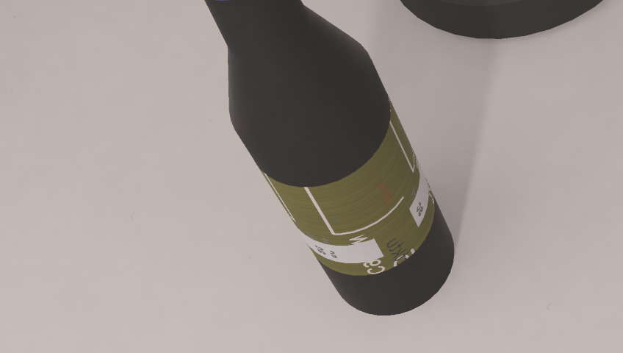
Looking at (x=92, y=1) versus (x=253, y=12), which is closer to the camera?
(x=253, y=12)

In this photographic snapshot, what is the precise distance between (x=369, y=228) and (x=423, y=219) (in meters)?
0.034

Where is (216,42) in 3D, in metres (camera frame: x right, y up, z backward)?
(-0.052, 0.073, -0.759)

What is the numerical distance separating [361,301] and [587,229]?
0.107 metres

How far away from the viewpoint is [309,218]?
570 millimetres

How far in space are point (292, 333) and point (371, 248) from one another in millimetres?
82

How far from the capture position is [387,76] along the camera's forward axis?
71.0 centimetres

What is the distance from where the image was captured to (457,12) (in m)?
0.688

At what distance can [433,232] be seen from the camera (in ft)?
2.009

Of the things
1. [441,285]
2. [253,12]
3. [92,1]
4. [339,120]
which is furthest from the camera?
[92,1]

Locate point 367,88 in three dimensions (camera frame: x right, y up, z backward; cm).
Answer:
(2.1, 3.3, -52.9)

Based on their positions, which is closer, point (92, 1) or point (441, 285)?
point (441, 285)

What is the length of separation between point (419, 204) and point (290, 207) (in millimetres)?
58

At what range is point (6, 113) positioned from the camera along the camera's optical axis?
0.779m

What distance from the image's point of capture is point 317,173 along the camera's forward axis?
1.763ft

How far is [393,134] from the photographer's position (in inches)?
21.84

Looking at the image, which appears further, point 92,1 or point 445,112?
point 92,1

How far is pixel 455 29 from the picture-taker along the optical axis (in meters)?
0.701

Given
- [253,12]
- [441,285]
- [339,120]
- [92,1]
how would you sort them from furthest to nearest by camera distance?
[92,1]
[441,285]
[339,120]
[253,12]

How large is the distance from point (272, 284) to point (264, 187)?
5.6 centimetres

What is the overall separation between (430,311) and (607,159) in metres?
0.109

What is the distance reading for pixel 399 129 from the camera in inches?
22.21

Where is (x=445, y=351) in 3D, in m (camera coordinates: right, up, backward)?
(0.060, -0.078, -0.619)
